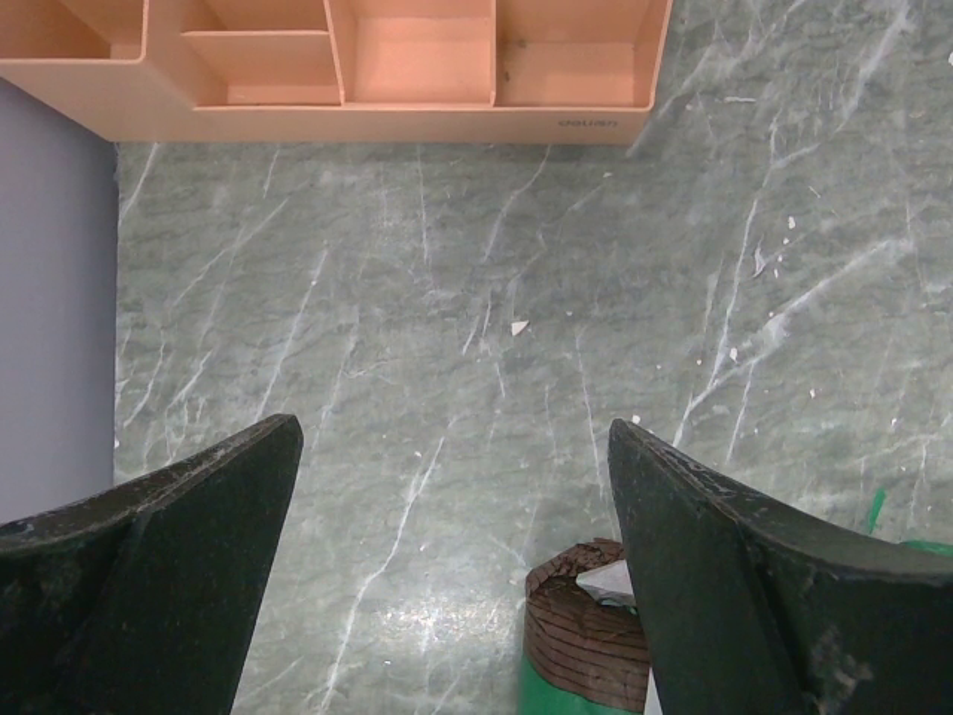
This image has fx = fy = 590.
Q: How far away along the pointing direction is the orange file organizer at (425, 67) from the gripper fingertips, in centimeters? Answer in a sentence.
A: In the gripper's forward direction, the gap from the tips to the orange file organizer at (425, 67) measures 25.1 cm.
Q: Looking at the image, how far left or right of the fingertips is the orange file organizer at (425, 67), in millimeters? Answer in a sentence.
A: The left/right gap between the gripper fingers and the orange file organizer at (425, 67) measures 32 mm left.
